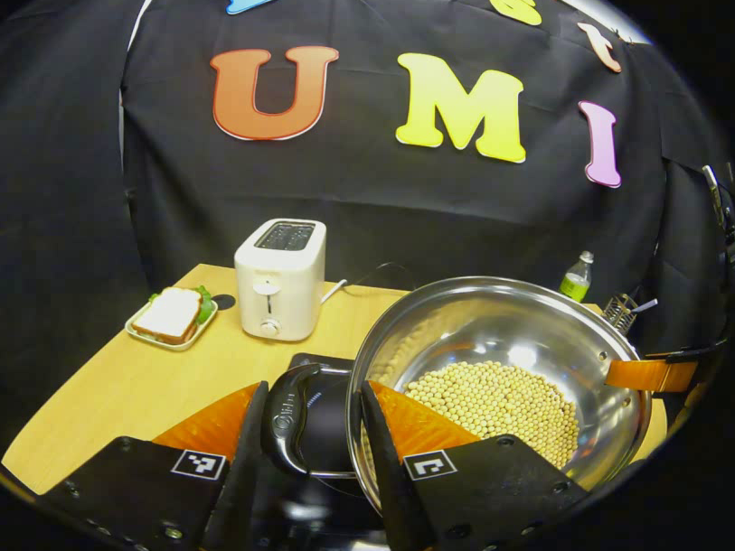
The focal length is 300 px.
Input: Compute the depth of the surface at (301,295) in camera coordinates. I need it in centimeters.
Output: About 39.5 cm.
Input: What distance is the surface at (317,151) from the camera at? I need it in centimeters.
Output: About 57.3 cm.
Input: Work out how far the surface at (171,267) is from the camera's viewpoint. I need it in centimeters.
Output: About 65.0 cm.
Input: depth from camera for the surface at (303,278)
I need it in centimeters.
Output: About 38.2 cm.
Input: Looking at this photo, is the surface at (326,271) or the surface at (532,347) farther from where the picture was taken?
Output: The surface at (326,271).
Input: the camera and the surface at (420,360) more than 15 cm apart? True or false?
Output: True.
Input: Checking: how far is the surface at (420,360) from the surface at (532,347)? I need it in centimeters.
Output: About 12.5 cm.
